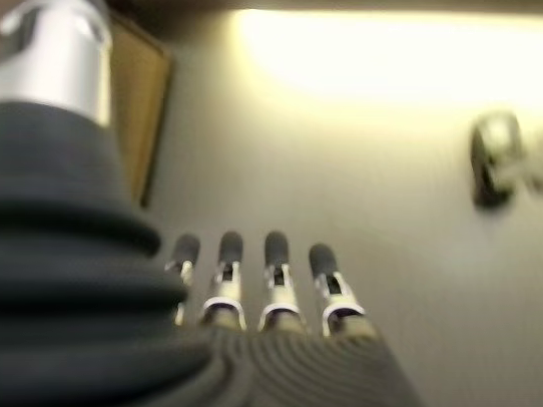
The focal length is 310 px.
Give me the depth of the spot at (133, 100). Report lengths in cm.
74.8 cm.
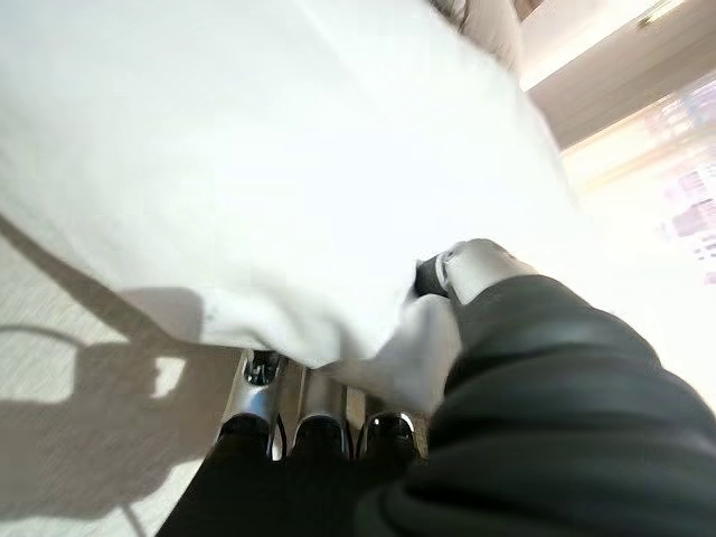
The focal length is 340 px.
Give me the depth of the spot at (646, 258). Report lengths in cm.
288.7 cm.
